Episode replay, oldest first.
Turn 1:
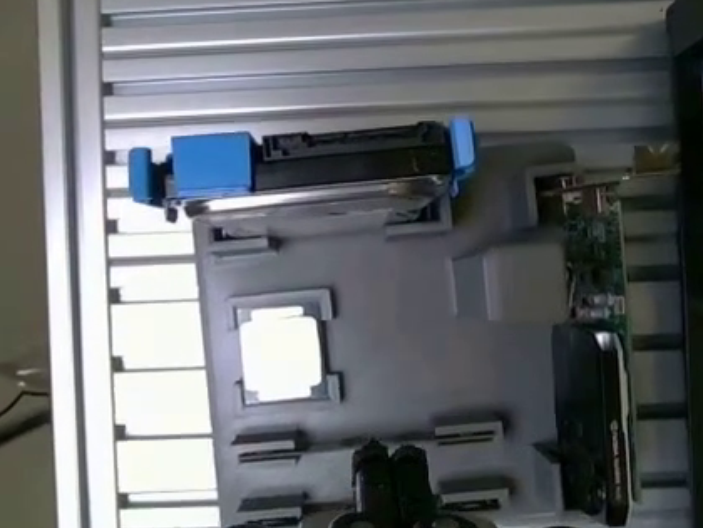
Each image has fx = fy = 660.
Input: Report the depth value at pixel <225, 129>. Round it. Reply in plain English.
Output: It's about 15 inches away.
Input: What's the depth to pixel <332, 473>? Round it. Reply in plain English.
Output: Looks like 14 inches.
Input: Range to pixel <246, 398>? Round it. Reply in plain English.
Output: Roughly 14 inches.
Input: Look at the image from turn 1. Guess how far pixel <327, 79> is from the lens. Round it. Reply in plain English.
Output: Maybe 15 inches.
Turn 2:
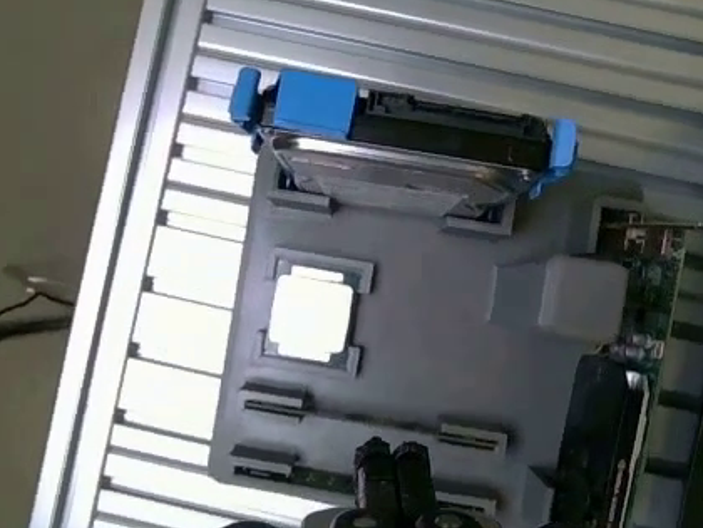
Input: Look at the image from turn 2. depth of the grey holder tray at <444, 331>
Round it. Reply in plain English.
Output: Looks like 14 inches.
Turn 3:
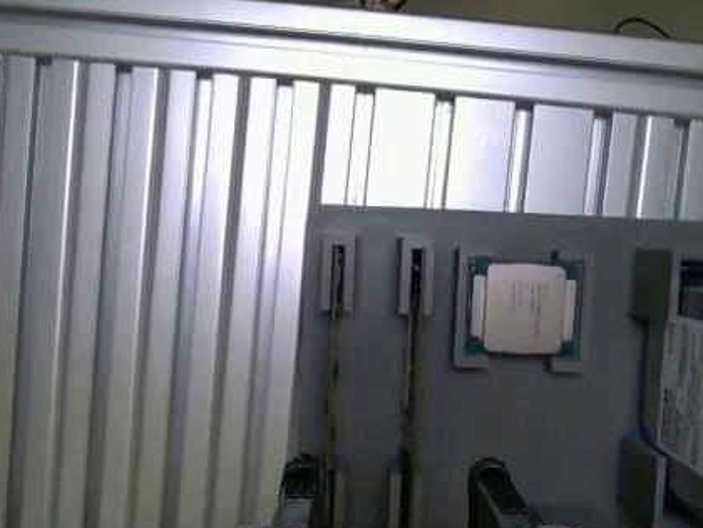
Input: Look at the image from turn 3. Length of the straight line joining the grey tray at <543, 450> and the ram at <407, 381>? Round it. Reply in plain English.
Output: Close to 3 inches.
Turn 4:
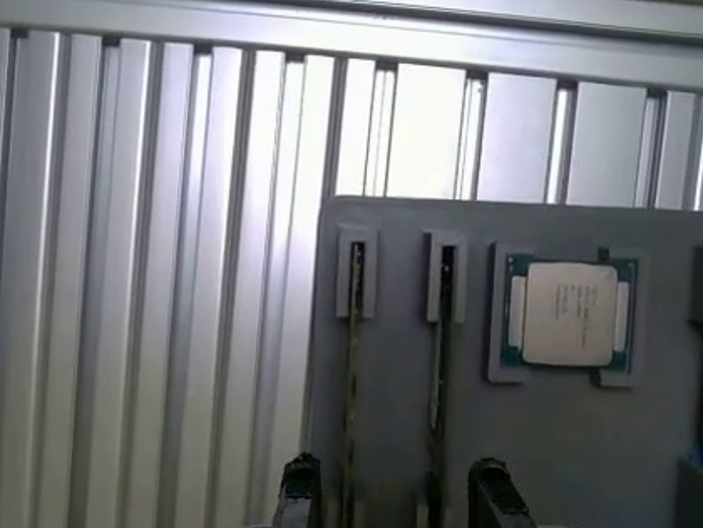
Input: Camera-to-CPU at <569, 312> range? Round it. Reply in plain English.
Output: Somewhere near 11 inches.
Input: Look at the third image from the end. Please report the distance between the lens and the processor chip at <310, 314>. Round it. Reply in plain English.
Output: Estimated at 14 inches.
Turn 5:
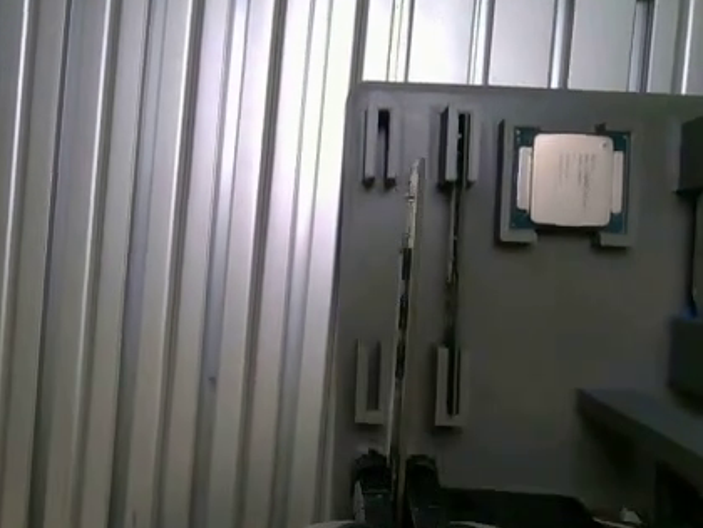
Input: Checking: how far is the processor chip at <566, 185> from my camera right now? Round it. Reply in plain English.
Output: Around 12 inches.
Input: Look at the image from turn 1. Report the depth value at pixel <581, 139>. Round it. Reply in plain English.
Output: About 15 inches from the camera.
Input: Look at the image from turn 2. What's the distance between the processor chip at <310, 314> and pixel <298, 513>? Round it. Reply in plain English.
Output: I'd say 5 inches.
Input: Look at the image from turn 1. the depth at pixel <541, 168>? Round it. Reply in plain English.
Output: Roughly 13 inches.
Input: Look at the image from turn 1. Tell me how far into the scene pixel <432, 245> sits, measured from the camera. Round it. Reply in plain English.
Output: Close to 14 inches.
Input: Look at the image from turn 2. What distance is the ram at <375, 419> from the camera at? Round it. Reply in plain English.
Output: That's 14 inches.
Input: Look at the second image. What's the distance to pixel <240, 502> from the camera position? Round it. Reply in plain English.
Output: That's 15 inches.
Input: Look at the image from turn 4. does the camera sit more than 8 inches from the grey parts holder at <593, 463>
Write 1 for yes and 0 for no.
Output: 1
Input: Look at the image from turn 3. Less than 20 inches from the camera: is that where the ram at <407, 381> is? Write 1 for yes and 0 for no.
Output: 1
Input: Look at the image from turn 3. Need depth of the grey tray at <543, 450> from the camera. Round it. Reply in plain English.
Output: I'd estimate 13 inches.
